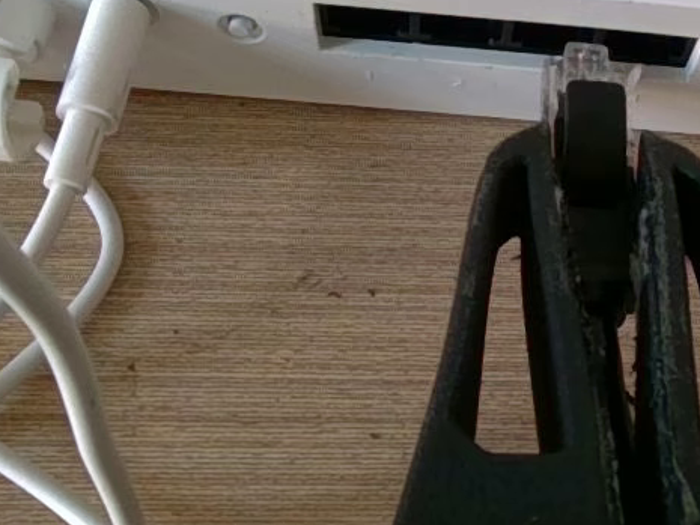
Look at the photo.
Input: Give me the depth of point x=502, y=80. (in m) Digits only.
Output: 0.149
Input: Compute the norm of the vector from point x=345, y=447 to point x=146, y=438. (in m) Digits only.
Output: 0.027
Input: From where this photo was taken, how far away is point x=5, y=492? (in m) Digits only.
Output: 0.142
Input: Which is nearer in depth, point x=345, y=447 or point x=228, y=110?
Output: point x=345, y=447
